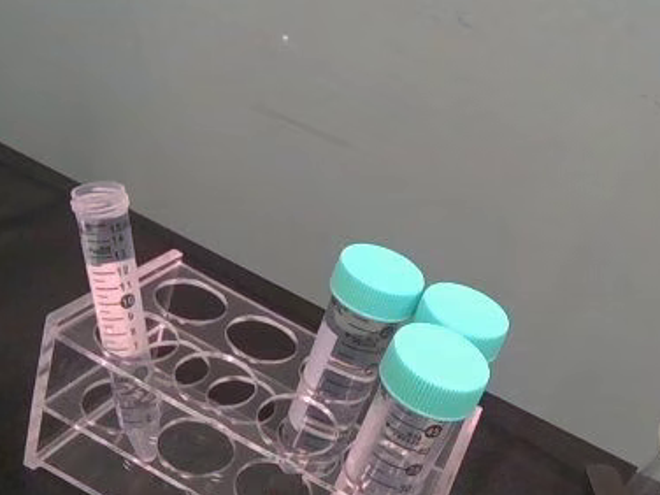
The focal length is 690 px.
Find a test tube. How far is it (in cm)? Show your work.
Location: (97, 204)
Endpoints: (99, 326), (145, 316)
Size in the image = √((145 - 99)² + (326 - 316)²) = 47 px
Physical size ≈ 1.6 cm
Distance from the camera = focal length · physical size / size in the image = 690 · 1.6 / 47 = 23.5 cm
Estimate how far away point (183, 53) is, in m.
0.799
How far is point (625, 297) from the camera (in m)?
0.754
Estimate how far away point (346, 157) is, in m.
0.790
